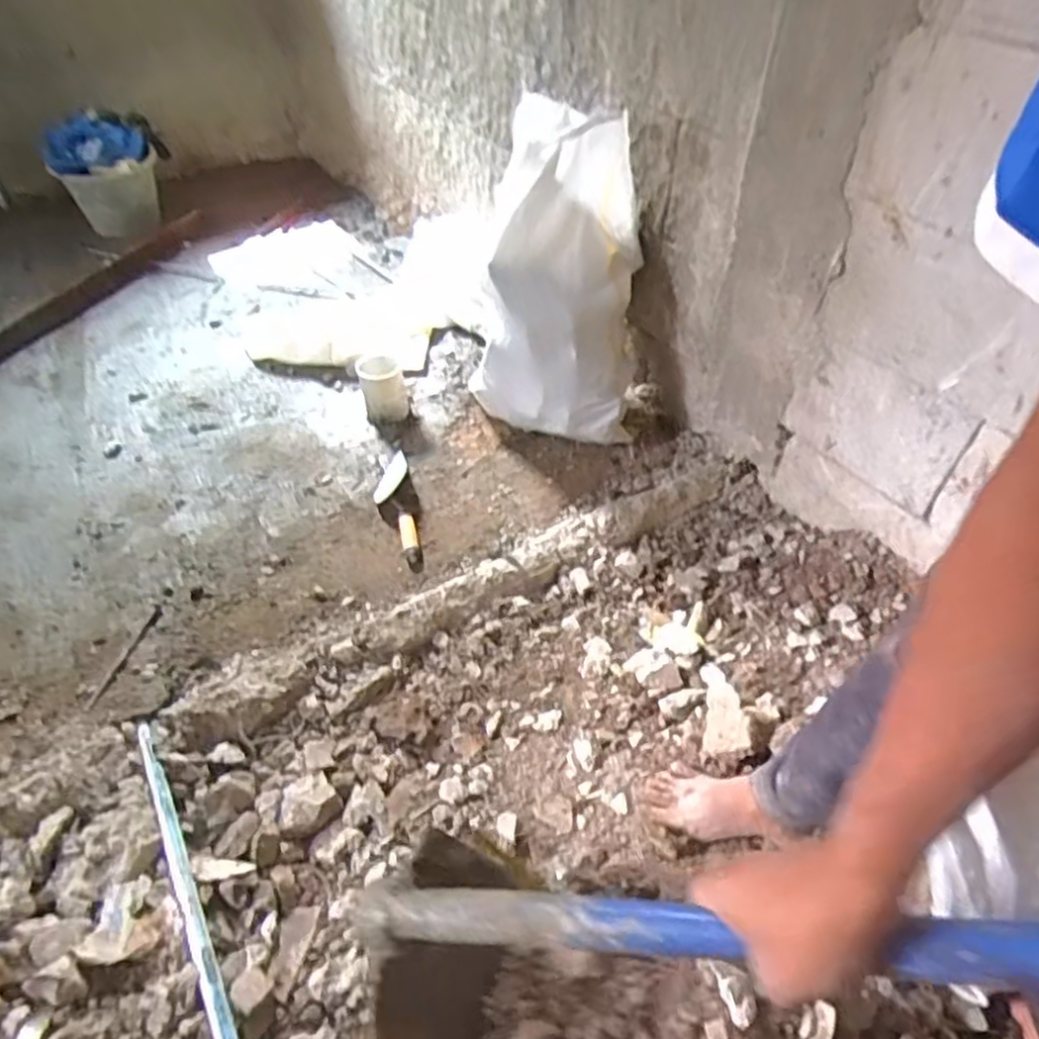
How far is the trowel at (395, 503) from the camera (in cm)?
128.9
